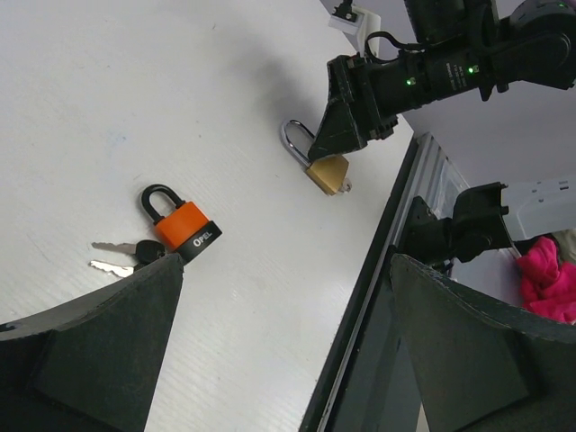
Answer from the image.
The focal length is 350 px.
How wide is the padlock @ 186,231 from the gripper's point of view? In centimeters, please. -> Roughly 4.2 cm.
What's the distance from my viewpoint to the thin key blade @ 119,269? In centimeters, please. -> The camera is 27.4 cm from the thin key blade @ 119,269.
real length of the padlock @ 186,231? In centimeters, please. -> It comes to about 7.2 cm.
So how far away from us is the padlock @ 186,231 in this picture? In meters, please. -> Its depth is about 0.300 m.
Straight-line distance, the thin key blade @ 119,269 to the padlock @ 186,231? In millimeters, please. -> 60 mm
